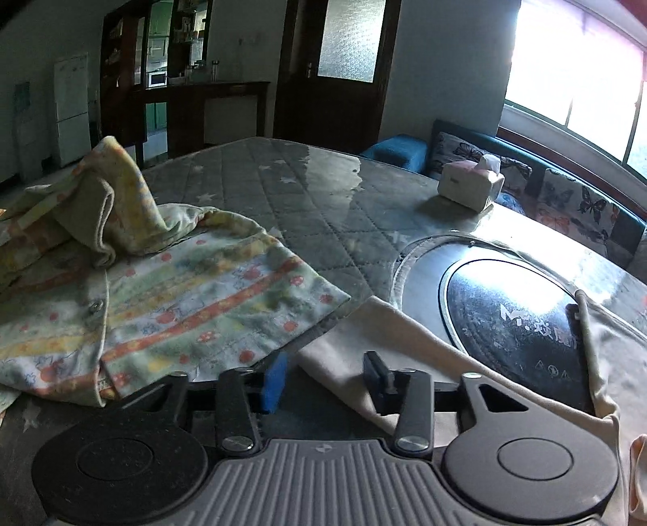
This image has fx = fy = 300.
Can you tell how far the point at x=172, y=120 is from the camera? It's about 233cm away.
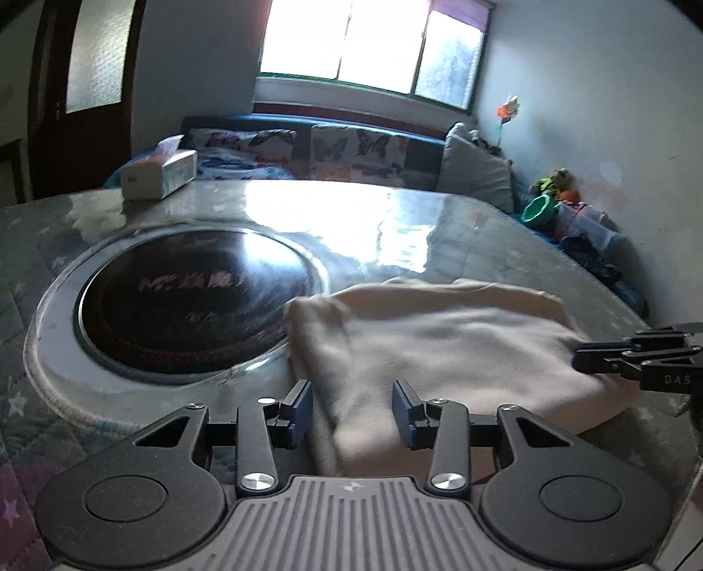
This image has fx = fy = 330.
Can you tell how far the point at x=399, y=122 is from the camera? It's about 230cm away.
